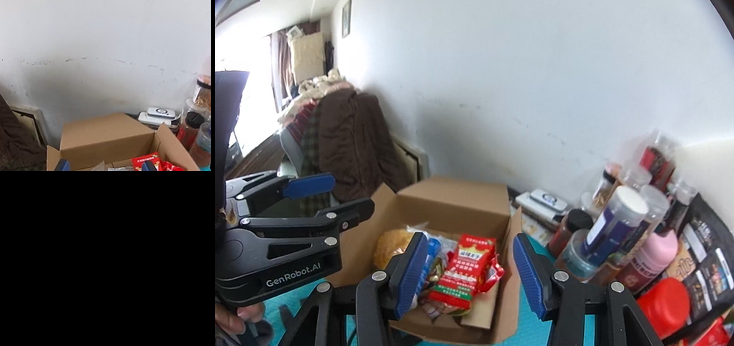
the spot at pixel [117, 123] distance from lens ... 18.2 inches
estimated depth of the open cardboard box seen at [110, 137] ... 13.7 inches
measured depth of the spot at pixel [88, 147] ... 12.8 inches
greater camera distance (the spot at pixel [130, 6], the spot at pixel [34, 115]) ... the spot at pixel [34, 115]
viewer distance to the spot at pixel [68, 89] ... 25.8 inches
